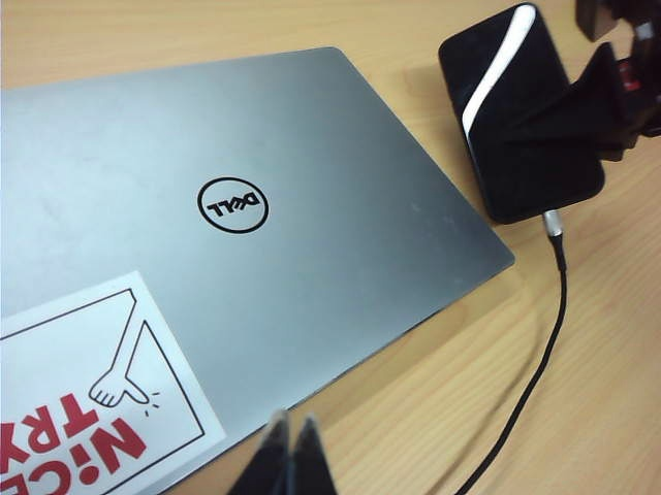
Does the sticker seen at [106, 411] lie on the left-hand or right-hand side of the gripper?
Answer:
left
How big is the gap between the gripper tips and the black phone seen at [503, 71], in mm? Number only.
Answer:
347
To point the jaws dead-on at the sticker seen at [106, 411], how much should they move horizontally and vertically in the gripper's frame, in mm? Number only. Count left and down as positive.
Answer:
[87, 73]
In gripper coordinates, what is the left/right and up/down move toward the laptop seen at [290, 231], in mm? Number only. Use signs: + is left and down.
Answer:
[21, 45]
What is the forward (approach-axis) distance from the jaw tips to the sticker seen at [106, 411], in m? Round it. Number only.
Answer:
0.07
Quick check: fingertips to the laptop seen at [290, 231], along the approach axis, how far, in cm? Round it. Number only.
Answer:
18
